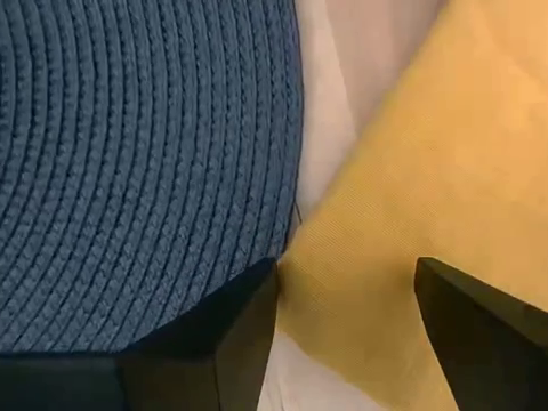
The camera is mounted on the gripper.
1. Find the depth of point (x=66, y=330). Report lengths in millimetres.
125mm
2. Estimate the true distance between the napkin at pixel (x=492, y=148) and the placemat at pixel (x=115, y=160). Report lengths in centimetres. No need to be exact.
12cm
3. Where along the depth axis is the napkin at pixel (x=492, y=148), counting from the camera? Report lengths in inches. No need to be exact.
4in
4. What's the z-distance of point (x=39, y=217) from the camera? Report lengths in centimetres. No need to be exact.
13cm
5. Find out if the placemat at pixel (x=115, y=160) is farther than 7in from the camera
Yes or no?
no
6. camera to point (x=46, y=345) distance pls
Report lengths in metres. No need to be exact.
0.12m
